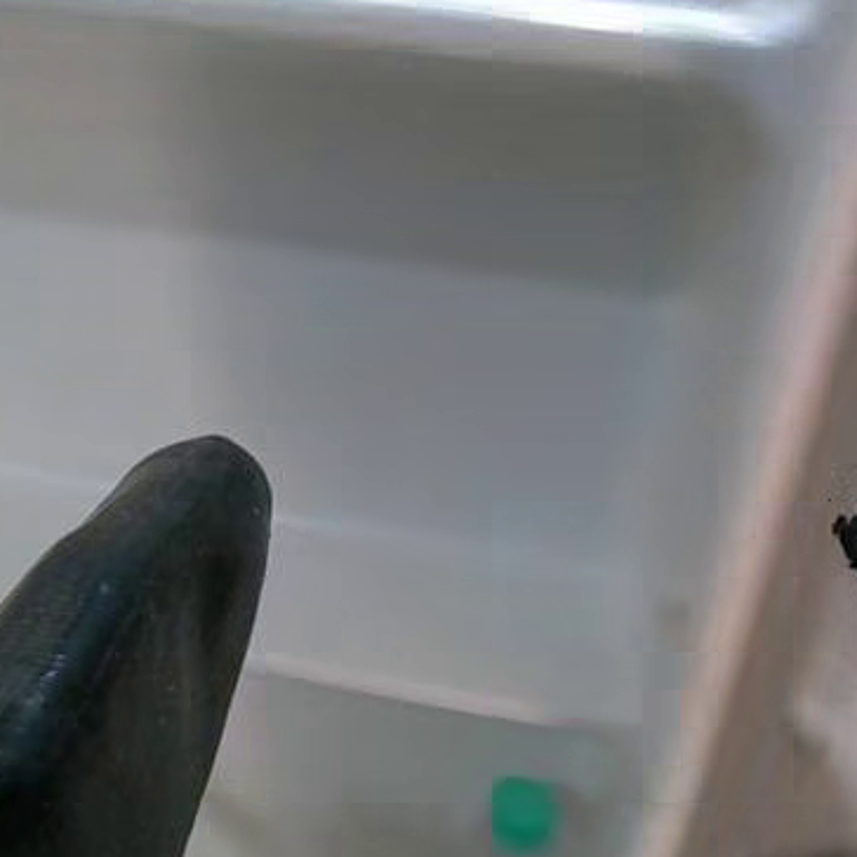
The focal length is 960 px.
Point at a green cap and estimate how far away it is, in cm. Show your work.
Position in the image: (526, 806)
Opposite edges: (490, 815), (559, 815)
Size in the image = 559 - 490 = 69 px
True size ≈ 3.0 cm
Depth = focal length × true size / size in the image = 960 × 3.0 / 69 = 41.7 cm
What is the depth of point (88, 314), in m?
0.33
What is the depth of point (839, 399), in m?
0.21
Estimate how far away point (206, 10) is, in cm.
19.1
